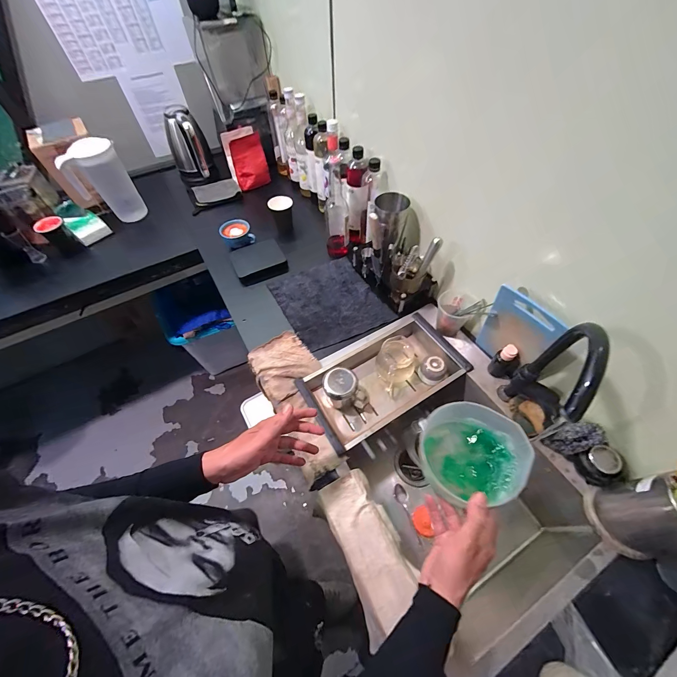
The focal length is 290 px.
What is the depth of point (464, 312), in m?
0.673
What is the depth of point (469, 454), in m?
0.421
